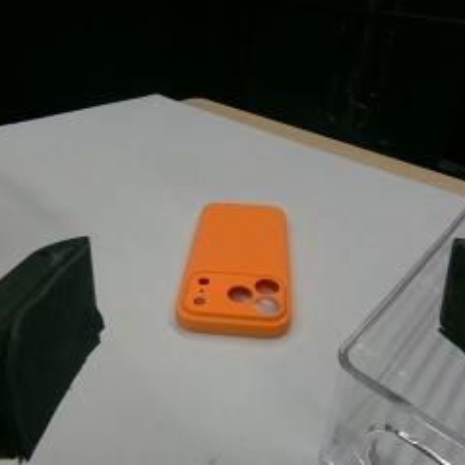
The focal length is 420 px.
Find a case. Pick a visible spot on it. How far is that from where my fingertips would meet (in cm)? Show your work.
Where the fingertips would meet: pixel (264, 256), depth ~ 11.2 cm
Case: pixel (239, 270), depth ~ 30.1 cm
Ahead = object depth - fingertip depth = 30.1 - 11.2 = 18.9 cm
Right of the fingertips ~ -0.3 cm
Down from the fingertips ~ 2.1 cm
Straight-line distance = sqrt(ahead**2 + right**2 + down**2) = sqrt(18.9**2 + (-0.3)**2 + 2.1**2) = 19.0 cm
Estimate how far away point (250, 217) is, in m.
0.37
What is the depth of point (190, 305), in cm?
26.9
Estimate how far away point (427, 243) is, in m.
0.36
